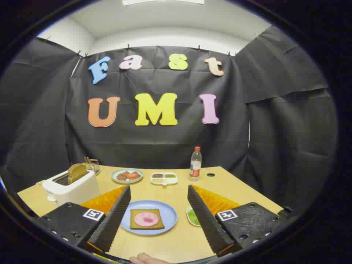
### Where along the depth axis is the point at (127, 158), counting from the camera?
It's roughly 91.2 centimetres from the lens.

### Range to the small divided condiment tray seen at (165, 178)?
Its depth is about 64.7 centimetres.

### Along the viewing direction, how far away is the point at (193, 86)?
Estimated at 100.7 centimetres.

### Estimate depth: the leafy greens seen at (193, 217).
The depth is 30.1 centimetres.

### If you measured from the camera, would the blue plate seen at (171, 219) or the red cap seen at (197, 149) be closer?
The blue plate, by the look of it.

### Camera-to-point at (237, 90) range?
98.8 centimetres or so.

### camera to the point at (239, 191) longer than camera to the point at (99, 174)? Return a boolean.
False

